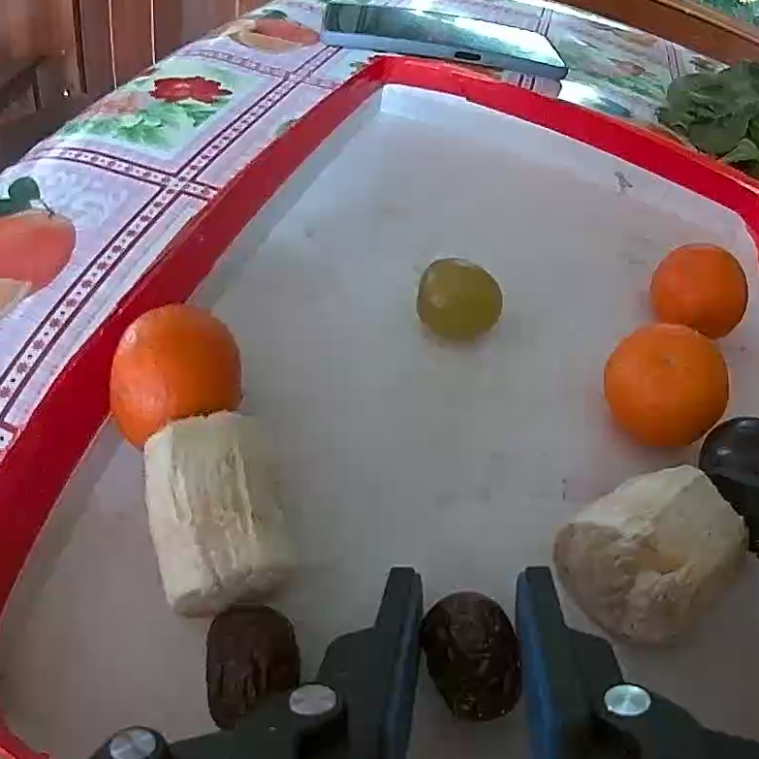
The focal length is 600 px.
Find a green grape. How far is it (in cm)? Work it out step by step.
Position in the image: (461, 295)
Edge pixels: (417, 299), (502, 299)
Size in the image = 502 − 417 = 85 px
Actual size ≈ 2.6 cm
Depth = focal length × actual size / size in the image = 600 × 2.6 / 85 = 18.4 cm
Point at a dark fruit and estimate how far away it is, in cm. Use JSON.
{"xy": [466, 636], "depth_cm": 10.9}
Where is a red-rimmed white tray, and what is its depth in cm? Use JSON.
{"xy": [445, 460], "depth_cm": 15.4}
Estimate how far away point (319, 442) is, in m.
0.148
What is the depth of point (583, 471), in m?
0.162
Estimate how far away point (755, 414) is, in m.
0.194
